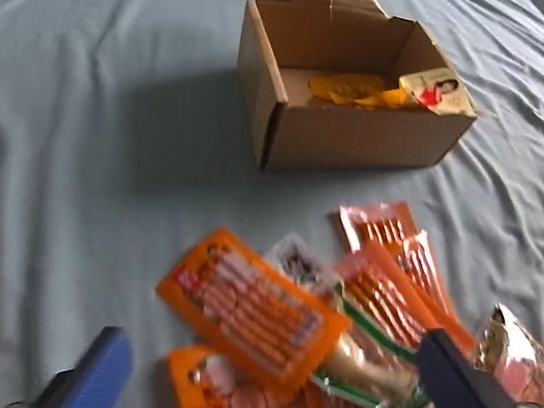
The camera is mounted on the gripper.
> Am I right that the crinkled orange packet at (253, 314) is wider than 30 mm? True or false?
true
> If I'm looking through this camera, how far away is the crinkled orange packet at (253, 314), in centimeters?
23.6 cm
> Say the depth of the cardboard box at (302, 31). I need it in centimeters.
32.7 cm
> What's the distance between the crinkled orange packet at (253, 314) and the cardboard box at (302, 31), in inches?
9.9 in
